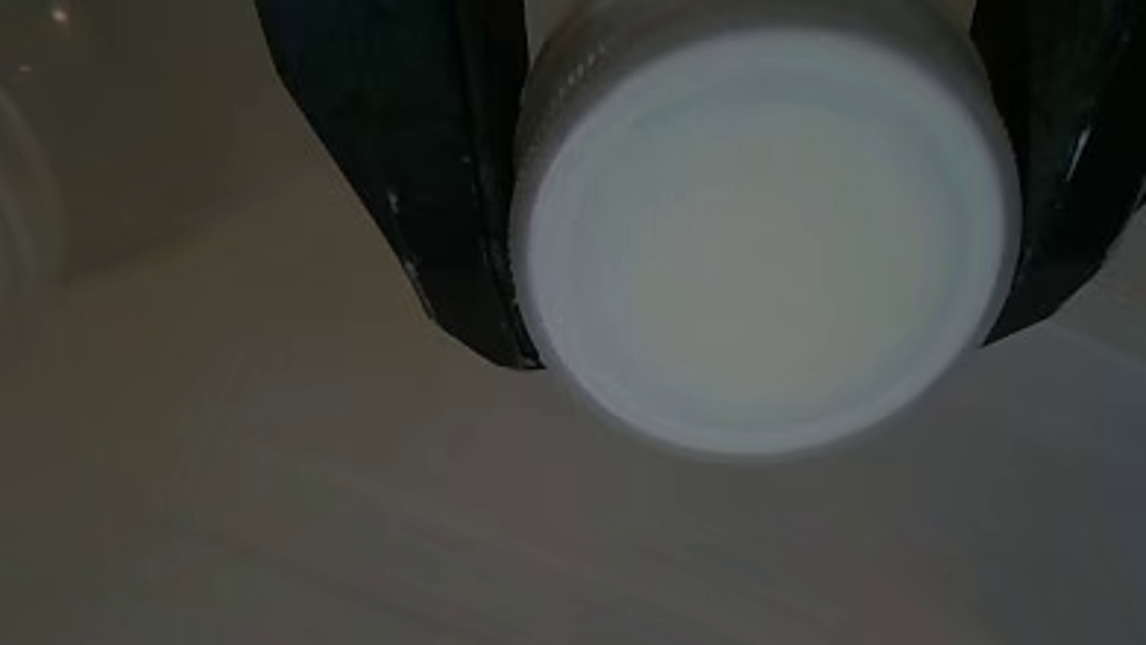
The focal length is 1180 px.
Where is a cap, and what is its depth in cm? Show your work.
Location: (757, 230)
Edge pixels: (514, 200), (1018, 200)
Span in pixels = 1018 - 514 = 504 px
True span ≈ 3.3 cm
Distance = focal length · true span / span in pixels = 1180 · 3.3 / 504 = 7.7 cm
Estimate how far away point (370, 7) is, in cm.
6.7
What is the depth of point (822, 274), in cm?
7.9
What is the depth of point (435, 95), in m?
0.07
